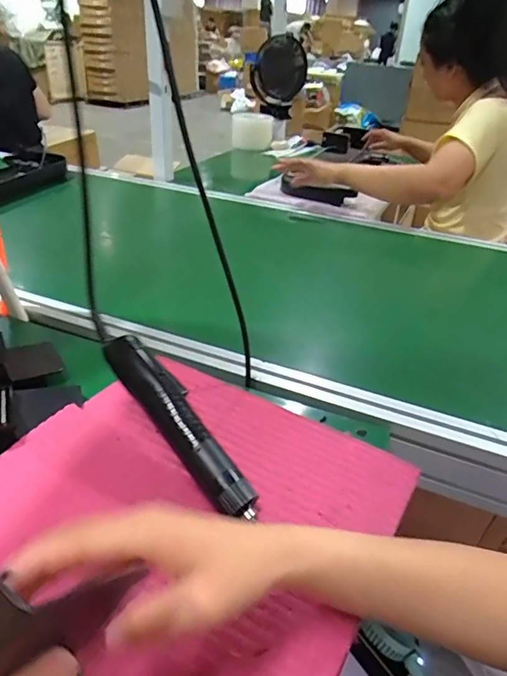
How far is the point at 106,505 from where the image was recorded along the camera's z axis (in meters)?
0.397

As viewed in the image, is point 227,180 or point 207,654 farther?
point 227,180

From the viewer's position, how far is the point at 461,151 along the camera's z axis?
101.6cm

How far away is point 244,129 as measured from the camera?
163.1cm

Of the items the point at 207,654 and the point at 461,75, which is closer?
the point at 207,654

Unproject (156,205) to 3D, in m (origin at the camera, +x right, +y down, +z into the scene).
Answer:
(-0.261, -0.358, 1.296)

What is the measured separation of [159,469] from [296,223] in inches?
30.37

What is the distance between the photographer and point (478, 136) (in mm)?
1076

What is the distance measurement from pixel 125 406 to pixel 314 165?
783 mm

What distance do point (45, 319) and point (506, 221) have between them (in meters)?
1.110

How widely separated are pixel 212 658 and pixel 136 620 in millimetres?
90

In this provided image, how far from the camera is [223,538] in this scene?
268 mm

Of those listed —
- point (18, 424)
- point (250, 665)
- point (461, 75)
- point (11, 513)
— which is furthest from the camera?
point (461, 75)

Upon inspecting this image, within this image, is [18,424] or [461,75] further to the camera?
[461,75]

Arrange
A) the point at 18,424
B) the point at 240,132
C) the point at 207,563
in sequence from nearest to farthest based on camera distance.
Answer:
1. the point at 207,563
2. the point at 18,424
3. the point at 240,132

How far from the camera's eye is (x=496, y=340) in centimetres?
111.1

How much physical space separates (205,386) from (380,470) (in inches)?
7.96

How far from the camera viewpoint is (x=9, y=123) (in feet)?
5.932

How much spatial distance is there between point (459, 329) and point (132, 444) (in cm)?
91.7

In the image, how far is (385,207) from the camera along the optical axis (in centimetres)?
109.1

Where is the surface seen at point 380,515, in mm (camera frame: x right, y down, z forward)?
(107, 150, 406)

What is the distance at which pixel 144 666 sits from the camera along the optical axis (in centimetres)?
29.6

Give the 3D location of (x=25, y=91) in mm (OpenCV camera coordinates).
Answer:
(-862, -935, 1821)
